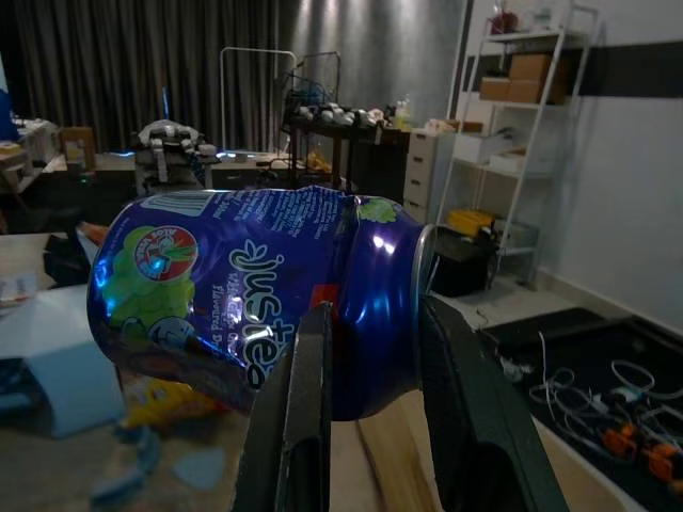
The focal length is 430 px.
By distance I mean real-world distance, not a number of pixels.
**What is the direct line distance between pixel x=209, y=274 and pixel x=323, y=194? Say it as you would aloud.**
four centimetres

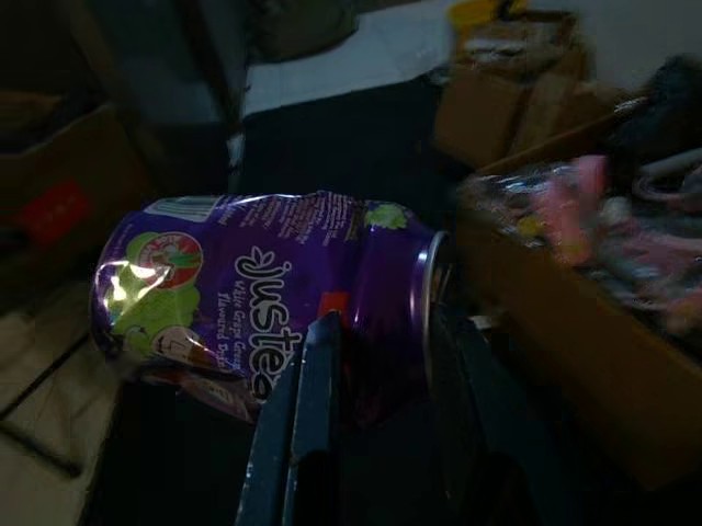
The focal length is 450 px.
**What is the direct line distance between pixel x=482, y=381 and pixel x=214, y=345? Say it as you would aloud.**
six centimetres

